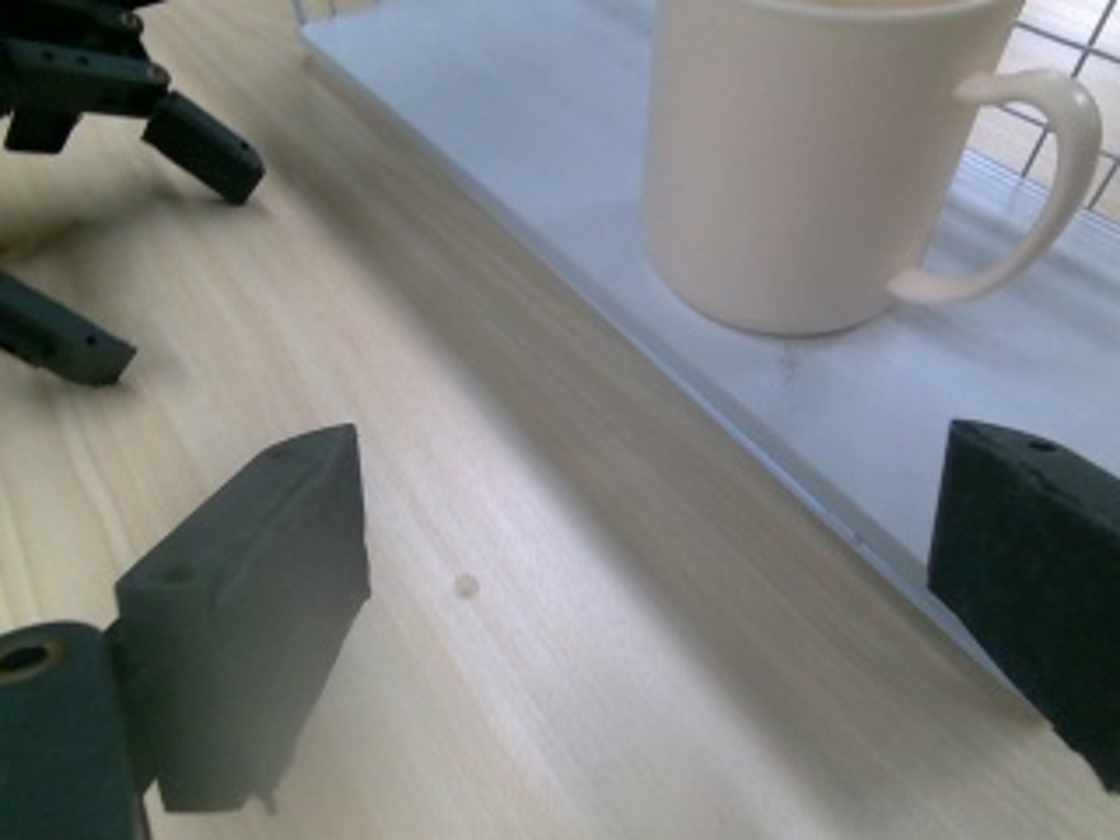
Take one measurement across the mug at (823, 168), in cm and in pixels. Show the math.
True size ≈ 10.1 cm
Edges: (649, 168), (1093, 168)
Apparent size = 1093 − 649 = 444 px
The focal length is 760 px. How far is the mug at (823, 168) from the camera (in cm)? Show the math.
Depth = focal length × true size / apparent size = 760 × 10.1 / 444 = 17.3 cm
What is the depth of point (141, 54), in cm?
26.9
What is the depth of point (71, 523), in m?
0.202
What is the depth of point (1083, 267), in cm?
23.6
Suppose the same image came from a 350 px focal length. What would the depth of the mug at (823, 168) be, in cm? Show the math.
Depth = focal length × true size / apparent size = 350 × 10.1 / 444 = 8.0 cm
